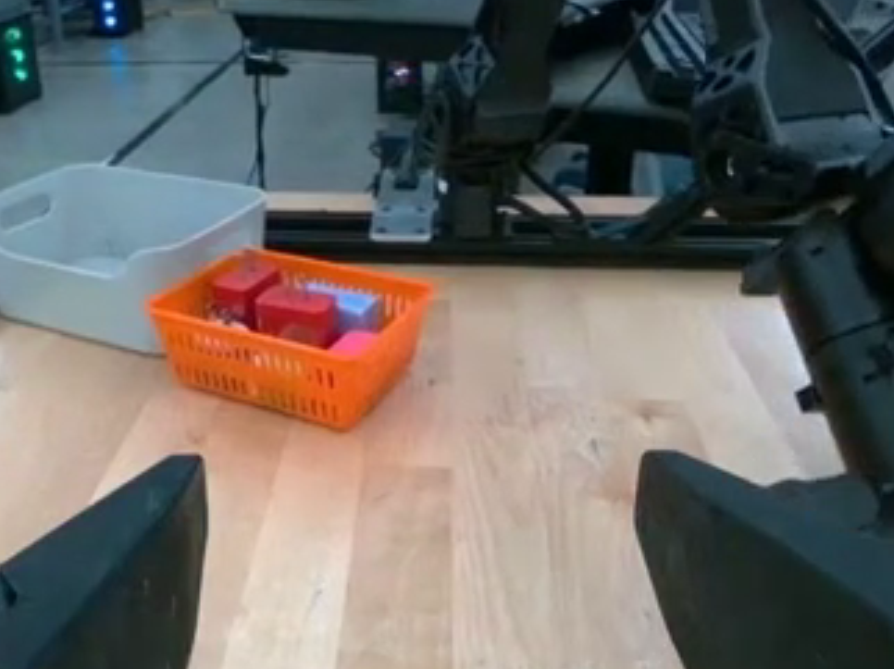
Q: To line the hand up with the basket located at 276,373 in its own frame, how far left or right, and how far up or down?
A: left 46 mm, down 148 mm
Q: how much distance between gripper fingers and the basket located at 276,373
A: around 415 mm
